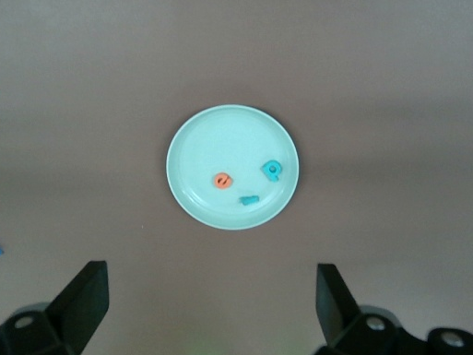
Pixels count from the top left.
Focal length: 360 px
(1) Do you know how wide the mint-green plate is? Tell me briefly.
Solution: Something like 19.7 cm.
